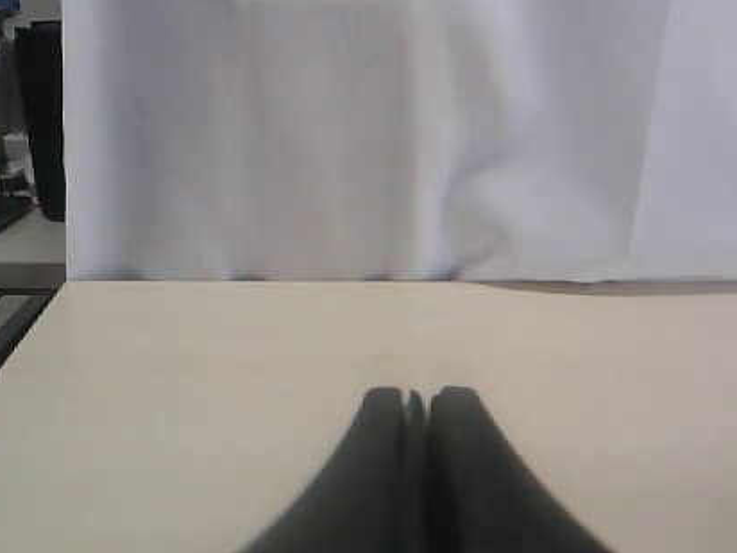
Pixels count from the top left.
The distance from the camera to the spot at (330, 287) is 67 centimetres.
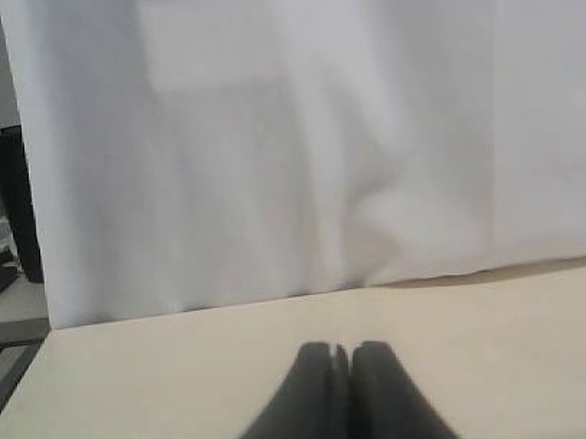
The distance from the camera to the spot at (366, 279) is 74 centimetres.
